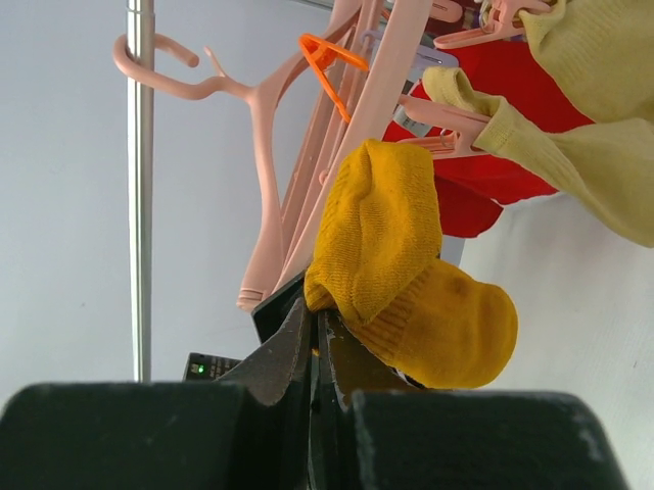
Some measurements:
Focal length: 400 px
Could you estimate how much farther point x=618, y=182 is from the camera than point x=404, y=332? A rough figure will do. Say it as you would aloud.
Thirty-three millimetres

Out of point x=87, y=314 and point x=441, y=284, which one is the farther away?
Point x=87, y=314

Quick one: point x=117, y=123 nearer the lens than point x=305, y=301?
No

